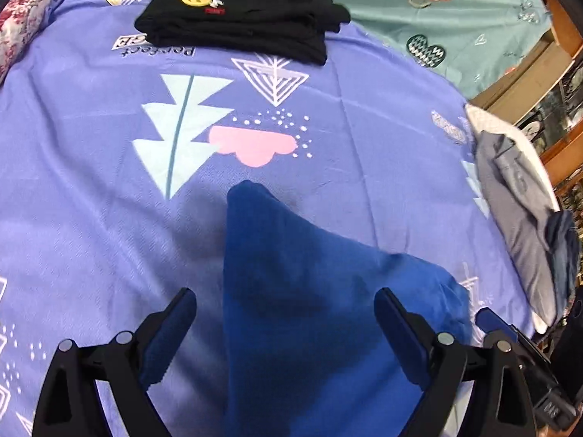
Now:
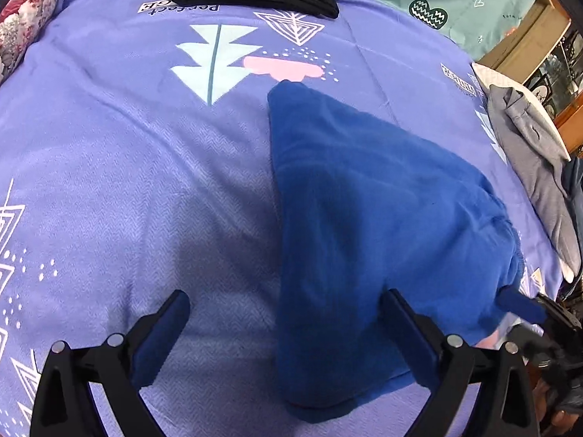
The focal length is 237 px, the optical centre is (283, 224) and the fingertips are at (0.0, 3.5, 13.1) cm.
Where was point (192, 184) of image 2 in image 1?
[149, 300]
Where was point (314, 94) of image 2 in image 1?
[272, 207]
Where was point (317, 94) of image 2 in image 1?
[275, 207]
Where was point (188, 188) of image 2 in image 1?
[146, 303]
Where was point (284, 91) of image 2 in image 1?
[243, 198]
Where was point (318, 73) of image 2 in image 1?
[291, 147]
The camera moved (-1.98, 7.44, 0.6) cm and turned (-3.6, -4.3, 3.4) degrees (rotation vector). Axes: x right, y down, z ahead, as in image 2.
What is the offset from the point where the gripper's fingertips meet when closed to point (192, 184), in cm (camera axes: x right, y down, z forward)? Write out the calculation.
Same point in image 1: (149, 300)
Lens distortion: too large to triangulate
Depth ≈ 14.7 cm
Right of the camera ≈ -6.1 cm
Down from the camera ≈ -2.7 cm
From the fingertips = (right, down, depth) - fingertips = (-6.1, -2.7, 14.7) - (0.0, 3.5, 13.1) = (-6.1, -6.2, 1.6) cm
Would closing now pinch that exact spot? no
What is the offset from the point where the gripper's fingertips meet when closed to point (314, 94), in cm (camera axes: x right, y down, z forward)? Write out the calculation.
Same point in image 1: (272, 207)
Lens distortion: too large to triangulate
Depth ≈ 15.0 cm
Right of the camera ≈ 2.2 cm
Down from the camera ≈ -9.3 cm
From the fingertips = (right, down, depth) - fingertips = (2.2, -9.3, 15.0) - (0.0, 3.5, 13.1) = (2.2, -12.8, 1.9) cm
Would closing now pinch that exact spot? no
